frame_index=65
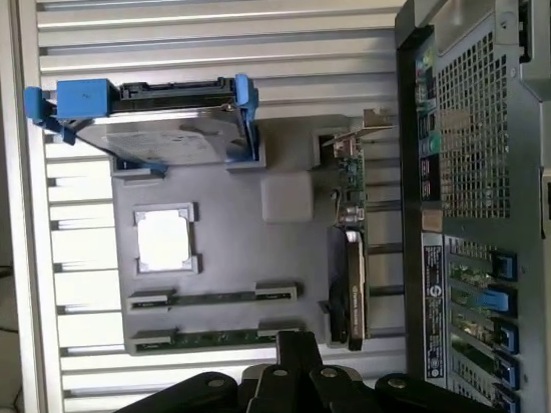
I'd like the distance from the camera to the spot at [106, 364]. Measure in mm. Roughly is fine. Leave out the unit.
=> 359
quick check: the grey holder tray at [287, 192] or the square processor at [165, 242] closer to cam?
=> grey holder tray
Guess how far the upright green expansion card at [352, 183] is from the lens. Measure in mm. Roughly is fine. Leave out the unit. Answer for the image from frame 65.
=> 291
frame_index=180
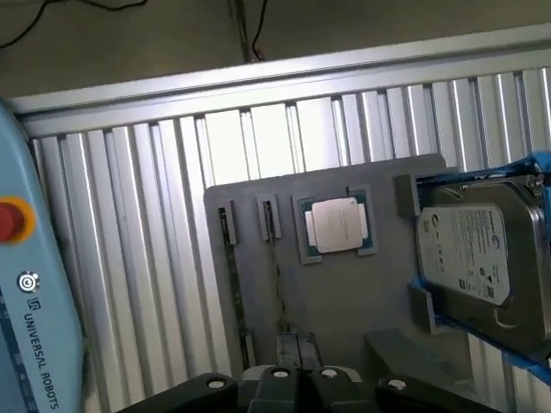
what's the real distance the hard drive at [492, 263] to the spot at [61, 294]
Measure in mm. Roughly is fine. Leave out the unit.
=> 303
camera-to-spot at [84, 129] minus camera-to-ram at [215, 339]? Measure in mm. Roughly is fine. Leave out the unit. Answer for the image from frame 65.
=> -122
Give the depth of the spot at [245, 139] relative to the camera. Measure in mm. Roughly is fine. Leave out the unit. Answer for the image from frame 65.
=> 273
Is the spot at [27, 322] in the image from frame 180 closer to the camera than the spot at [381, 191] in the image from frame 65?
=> yes
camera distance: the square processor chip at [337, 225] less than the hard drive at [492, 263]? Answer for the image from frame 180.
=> no
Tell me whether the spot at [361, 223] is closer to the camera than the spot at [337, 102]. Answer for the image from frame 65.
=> yes
